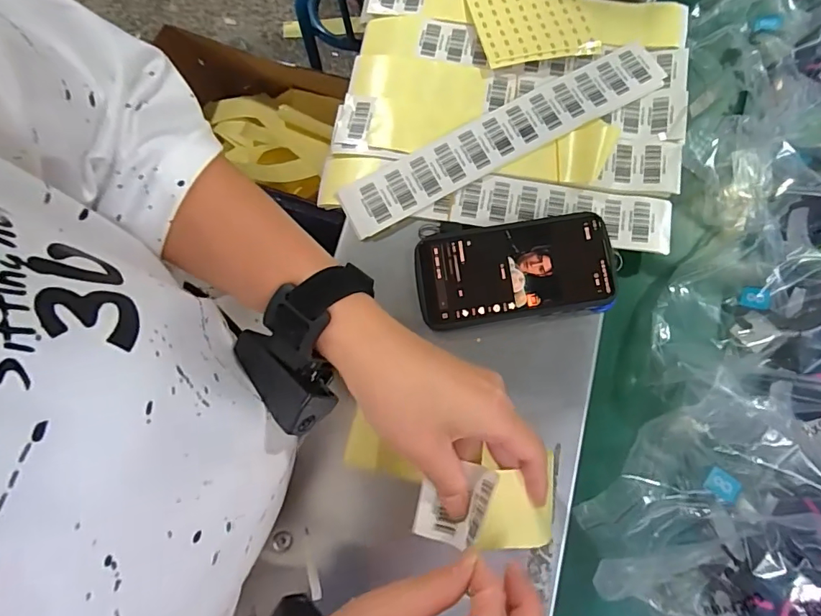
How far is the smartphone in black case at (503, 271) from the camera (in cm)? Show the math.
Opposite edges: (416, 283), (615, 255)
Physical size ≈ 17.3 cm
Size in pixels = √((615 − 416)² + (283 − 255)²) = 201 px
Focal length ≈ 470 px
Depth = focal length × physical size / size in pixels = 470 × 17.3 / 201 = 40.5 cm
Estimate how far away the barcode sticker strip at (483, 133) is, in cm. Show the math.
Opposite edges: (348, 218), (653, 59)
Physical size ≈ 32.2 cm
Size in pixels = √((653 − 348)² + (218 − 59)²) = 344 px
Depth = focal length × physical size / size in pixels = 470 × 32.2 / 344 = 44.0 cm
